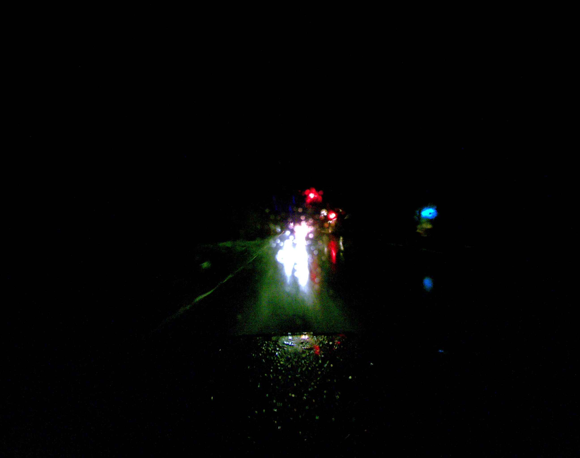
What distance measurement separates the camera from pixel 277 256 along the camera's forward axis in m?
11.6

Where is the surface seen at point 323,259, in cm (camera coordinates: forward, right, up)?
(1016, 163, -140)

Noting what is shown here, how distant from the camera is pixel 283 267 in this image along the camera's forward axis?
831 centimetres

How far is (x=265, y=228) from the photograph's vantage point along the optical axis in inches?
1204

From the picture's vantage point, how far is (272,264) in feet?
30.6

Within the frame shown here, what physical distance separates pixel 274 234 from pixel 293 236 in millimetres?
8206

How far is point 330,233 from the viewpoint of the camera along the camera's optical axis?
107 ft

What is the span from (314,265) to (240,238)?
691 inches

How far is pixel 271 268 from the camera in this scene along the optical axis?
830cm

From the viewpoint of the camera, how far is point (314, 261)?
9522mm

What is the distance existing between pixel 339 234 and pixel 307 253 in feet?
55.4

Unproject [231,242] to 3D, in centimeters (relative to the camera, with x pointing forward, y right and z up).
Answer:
(2133, -631, -122)

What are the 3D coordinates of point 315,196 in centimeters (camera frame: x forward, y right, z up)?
(3505, 423, 590)

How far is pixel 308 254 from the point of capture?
1203 centimetres

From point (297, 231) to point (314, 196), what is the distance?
12079mm

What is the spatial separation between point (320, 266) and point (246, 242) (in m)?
14.3

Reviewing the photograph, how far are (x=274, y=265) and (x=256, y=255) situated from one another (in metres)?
3.61

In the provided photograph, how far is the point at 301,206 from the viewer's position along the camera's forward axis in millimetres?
51116
